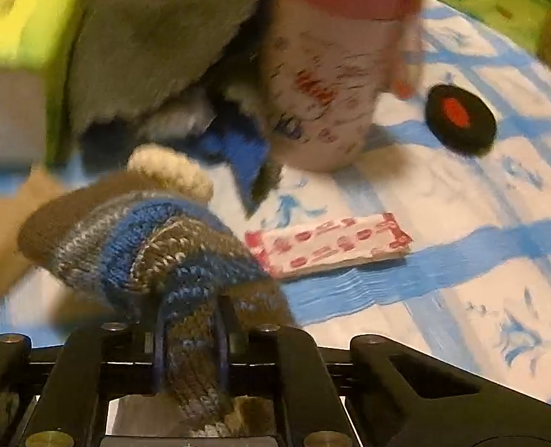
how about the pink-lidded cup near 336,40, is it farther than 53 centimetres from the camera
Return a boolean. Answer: False
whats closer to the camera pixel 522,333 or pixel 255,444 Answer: Pixel 255,444
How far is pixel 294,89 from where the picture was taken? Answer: 26.4 centimetres
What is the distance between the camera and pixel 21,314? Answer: 19.9 centimetres
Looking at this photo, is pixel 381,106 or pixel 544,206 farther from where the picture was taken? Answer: Pixel 381,106
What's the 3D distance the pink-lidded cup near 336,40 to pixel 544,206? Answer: 21.6 centimetres
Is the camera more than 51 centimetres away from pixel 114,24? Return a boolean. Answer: False
